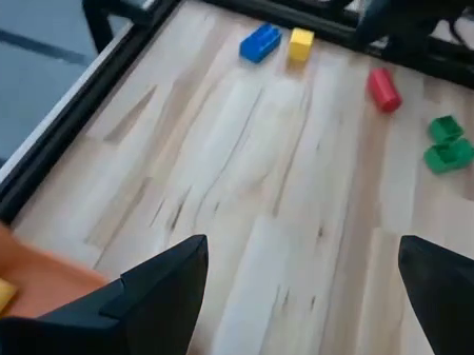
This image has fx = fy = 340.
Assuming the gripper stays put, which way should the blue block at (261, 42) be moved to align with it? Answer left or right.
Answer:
Right.
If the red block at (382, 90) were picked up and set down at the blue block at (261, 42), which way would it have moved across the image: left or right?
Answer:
Left.
